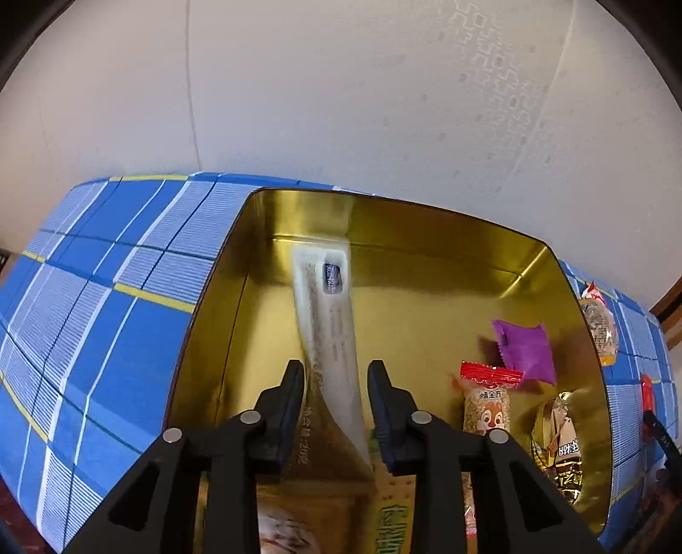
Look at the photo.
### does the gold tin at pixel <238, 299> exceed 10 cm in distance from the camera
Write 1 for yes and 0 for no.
1

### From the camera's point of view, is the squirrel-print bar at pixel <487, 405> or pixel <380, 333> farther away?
pixel <380, 333>

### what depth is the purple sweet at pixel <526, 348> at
approximately 15.1 cm

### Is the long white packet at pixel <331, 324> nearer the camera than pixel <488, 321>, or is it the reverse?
the long white packet at pixel <331, 324>

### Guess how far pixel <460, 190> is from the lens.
approximately 27.2 cm

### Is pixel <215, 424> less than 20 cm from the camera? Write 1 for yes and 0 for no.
1

